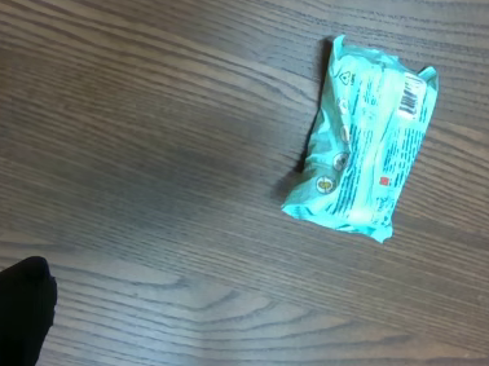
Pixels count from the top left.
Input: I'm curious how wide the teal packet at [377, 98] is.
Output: 6.9 centimetres
